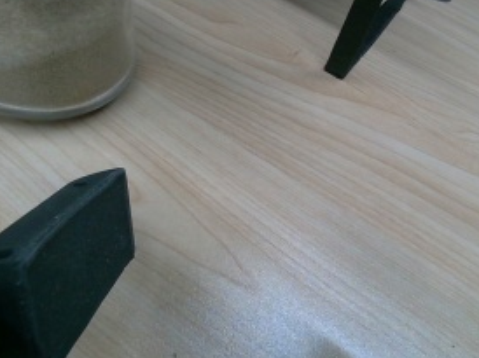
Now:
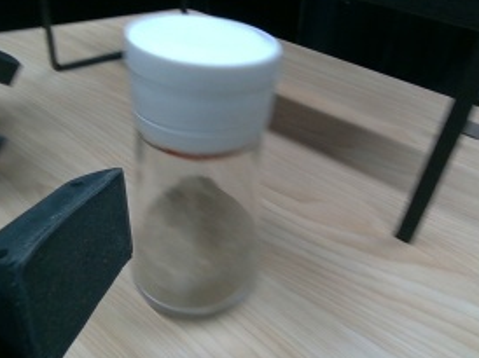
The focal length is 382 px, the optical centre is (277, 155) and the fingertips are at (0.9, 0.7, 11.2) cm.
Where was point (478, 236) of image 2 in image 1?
[418, 83]
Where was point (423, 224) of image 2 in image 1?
[358, 62]
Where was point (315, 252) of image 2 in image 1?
[223, 73]
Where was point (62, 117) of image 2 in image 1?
out of view
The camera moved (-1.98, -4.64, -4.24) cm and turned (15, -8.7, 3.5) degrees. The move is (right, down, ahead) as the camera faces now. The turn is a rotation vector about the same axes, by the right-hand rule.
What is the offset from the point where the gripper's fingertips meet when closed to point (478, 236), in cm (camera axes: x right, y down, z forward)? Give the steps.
In image 1: (418, 83)
Lens distortion: small
Corrected for the turn = (418, 83) rotated by (-15, 8.7, -3.5) degrees = (483, 172)
Shift in y = 172 - 236 = -64 px
Pixels from centre = 172 - 155 = 17 px
Depth = (focal length × move down - pixels from centre × move ahead) / shift = (382 × (-4.64) - 17 × (-4.24)) / (-64) = (-1772.48 - (-72.08)) / (-64) = -1700.4 / (-64) = 26.6 cm
Right of the camera = (x - centre x) × depth / focal length = (478 - 277) × 26.6 / 382 = 14.0 cm
Down from the camera = (y - centre y) × depth / focal length = (236 - 155) × 26.6 / 382 = 5.6 cm
From the fingertips = (right, down, depth) - fingertips = (14.0, 5.6, 26.6) - (0.9, 0.7, 11.2) = (13.1, 4.9, 15.4) cm
Would closing now pinch that exact spot? no
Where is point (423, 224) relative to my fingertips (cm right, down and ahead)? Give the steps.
In image 1: (358, 62)
Lens distortion: small
Corrected for the turn = (358, 62) rotated by (-15, 8.7, -3.5) degrees = (415, 156)
Shift in y = 156 - 224 = -68 px
Pixels from centre = 156 - 155 = 1 px
Depth = (focal length × move down - pixels from centre × move ahead) / shift = (382 × (-4.64) - 1 × (-4.24)) / (-68) = (-1772.48 - (-4.24)) / (-68) = -1768.24 / (-68) = 26.0 cm
Right of the camera ≈ 10.1 cm
Down from the camera ≈ 4.8 cm
From the fingertips = (right, down, depth) - fingertips = (10.1, 4.8, 26.0) - (0.9, 0.7, 11.2) = (9.2, 4.1, 14.8) cm
Would closing now pinch that exact spot? no
